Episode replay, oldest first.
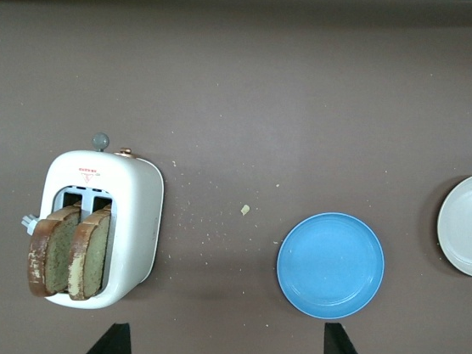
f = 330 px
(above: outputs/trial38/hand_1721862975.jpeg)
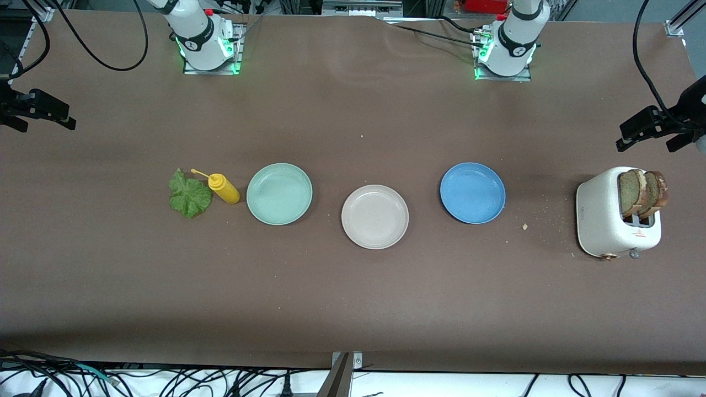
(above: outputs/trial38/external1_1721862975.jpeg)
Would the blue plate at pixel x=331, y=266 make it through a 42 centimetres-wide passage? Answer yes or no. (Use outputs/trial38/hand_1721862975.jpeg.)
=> Yes
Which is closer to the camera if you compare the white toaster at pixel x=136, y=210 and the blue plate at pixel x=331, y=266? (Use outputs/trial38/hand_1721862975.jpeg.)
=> The white toaster
